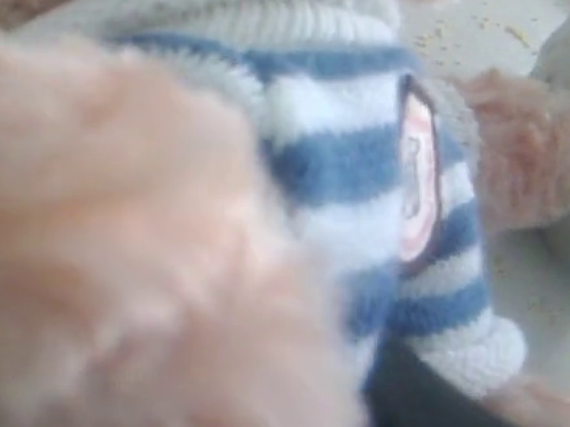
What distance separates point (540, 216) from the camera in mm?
188

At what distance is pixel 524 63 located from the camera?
0.282 m

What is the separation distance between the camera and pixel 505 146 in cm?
17.7

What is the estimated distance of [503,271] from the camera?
242 millimetres

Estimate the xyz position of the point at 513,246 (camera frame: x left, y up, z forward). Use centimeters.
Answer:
(-8.5, -1.2, 24.8)

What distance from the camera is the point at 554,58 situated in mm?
220

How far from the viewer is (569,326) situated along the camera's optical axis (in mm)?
251

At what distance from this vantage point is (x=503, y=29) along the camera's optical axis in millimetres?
282

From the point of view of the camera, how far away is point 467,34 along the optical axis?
26.9 centimetres

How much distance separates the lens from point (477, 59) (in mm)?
268
